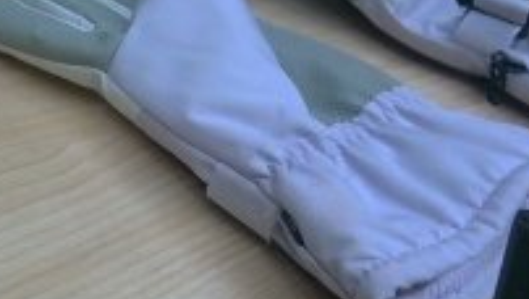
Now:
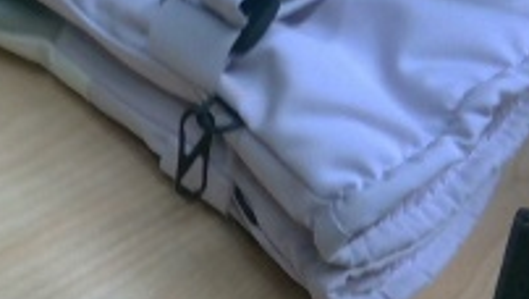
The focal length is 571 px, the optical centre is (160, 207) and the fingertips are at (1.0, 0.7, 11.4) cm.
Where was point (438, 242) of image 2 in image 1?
[482, 278]
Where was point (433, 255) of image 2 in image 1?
[477, 291]
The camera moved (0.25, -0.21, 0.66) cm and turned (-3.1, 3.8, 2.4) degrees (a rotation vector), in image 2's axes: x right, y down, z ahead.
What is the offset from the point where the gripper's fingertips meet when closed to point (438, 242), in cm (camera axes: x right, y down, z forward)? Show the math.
In image 1: (482, 278)
Lens distortion: small
Corrected for the turn = (482, 278) rotated by (3.1, -3.8, -2.4) degrees = (434, 233)
Shift in y = 233 - 242 = -9 px, too small to triangulate
Depth: about 15.8 cm
Right of the camera = (x - centre x) * depth / focal length = (438 - 160) * 15.8 / 571 = 7.7 cm
Down from the camera = (y - centre y) * depth / focal length = (242 - 207) * 15.8 / 571 = 1.0 cm
Offset = (right, down, depth) - fingertips = (7.7, 1.0, 15.8) - (1.0, 0.7, 11.4) = (6.7, 0.3, 4.4) cm
Between the fingers? no
